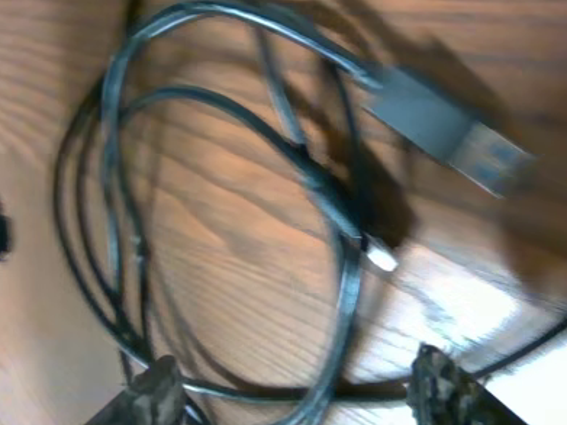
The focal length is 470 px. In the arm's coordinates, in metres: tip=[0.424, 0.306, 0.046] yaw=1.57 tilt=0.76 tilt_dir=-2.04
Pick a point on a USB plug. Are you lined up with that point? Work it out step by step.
USB plug: at (411, 106)
Where the gripper would land if lowered straight down: (407, 333)
Gap right in the image ≈ 0.004 m
Gap up in the image ≈ 0.063 m
Image right, in the arm's axes = (cos(yaw), sin(yaw)) = (cos(1.57), sin(1.57)) = (0.001, 1.000)
Image up, in the arm's axes = (-sin(yaw), cos(yaw)) = (-1.000, 0.001)
Move = gap right · image right + gap up · image up = 0.004 · (0.001, 1.000) + 0.063 · (-1.000, 0.001) = (-0.063, 0.004) m
New position = tip + move = (0.424, 0.306) + (-0.063, 0.004) = (0.361, 0.310) m
Distance to move = √((-0.063)² + 0.004²) = 0.063 m
Lined up (within 0.02 m)? 0.063 ≥ 0.02, so no
